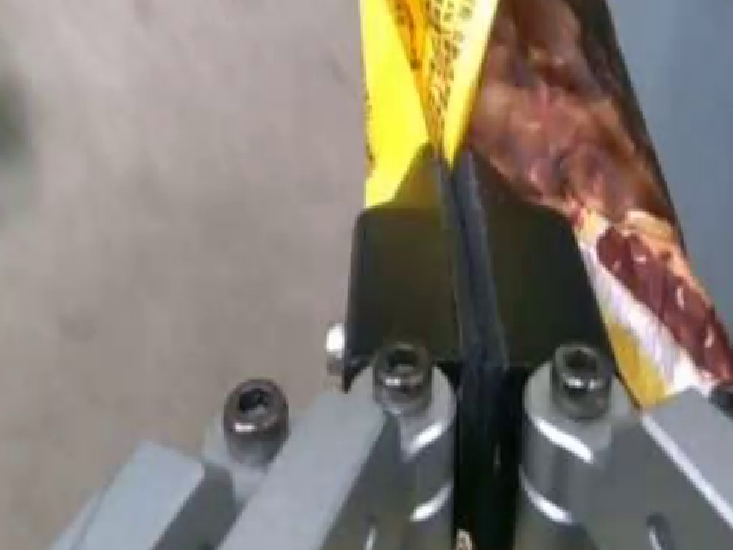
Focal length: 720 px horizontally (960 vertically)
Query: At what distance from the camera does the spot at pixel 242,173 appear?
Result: Around 37 cm
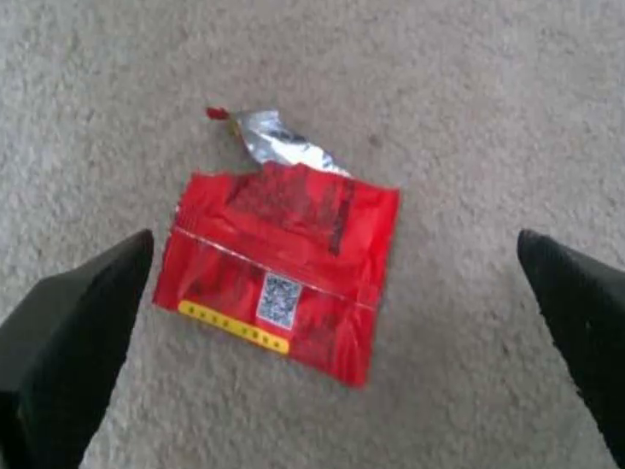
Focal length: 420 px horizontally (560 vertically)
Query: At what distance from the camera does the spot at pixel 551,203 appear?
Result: Around 16 cm
